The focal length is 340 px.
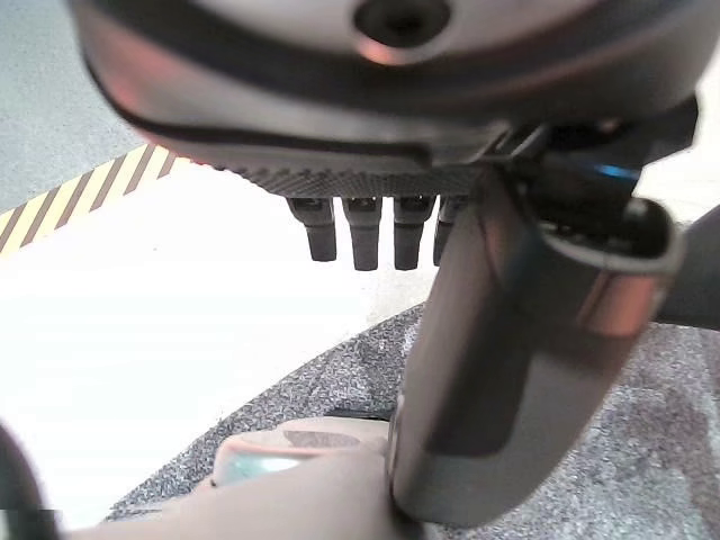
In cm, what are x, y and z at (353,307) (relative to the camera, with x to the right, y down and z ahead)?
(-3.5, 3.8, 52.7)

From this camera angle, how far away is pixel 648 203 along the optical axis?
0.060 metres

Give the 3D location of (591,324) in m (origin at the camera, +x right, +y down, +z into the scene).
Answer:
(0.037, 0.007, 0.059)

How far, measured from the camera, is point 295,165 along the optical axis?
2.93 inches

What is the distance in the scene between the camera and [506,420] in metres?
0.076

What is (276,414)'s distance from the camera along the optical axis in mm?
486

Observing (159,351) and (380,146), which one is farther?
(159,351)

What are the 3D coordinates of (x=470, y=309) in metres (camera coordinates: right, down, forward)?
(0.020, 0.006, 0.073)

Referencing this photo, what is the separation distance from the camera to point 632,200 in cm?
5.8

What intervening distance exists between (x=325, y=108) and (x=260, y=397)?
50.3cm

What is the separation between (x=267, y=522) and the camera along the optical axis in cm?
10.5

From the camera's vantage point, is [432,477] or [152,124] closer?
[152,124]

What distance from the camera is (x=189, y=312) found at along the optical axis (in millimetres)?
522

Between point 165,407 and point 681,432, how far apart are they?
0.736 meters

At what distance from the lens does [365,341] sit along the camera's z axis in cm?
51.4

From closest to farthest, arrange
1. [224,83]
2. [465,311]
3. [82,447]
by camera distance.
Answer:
[224,83] → [465,311] → [82,447]

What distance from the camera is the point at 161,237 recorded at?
0.551 m

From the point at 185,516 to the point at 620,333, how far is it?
11.8 cm

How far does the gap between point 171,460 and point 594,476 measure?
1.910 ft

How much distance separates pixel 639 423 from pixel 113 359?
77.1cm

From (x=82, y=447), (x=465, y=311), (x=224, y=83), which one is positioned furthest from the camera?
(x=82, y=447)

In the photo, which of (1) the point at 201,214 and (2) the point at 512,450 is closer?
(2) the point at 512,450

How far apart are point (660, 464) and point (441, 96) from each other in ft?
2.074
